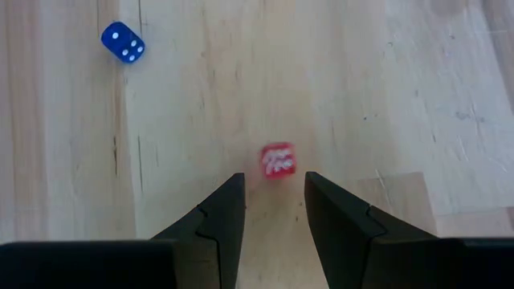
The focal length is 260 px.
the tiny pink die @ 276,160 span across - 1.6 cm
the tiny pink die @ 276,160 / the tiny blue die @ 123,42 distance - 9.1 cm
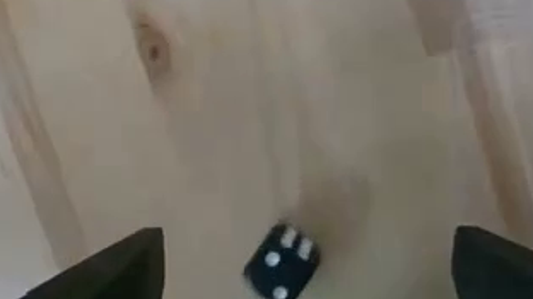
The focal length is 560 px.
the tiny black die @ 284,262 span across - 1.3 cm
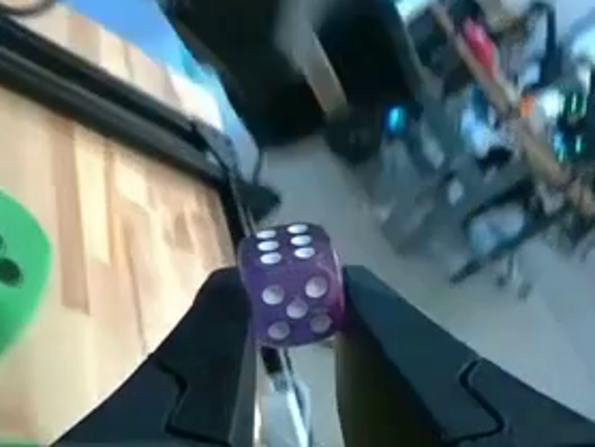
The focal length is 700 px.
the small purple die @ 294,285 span across - 1.4 cm
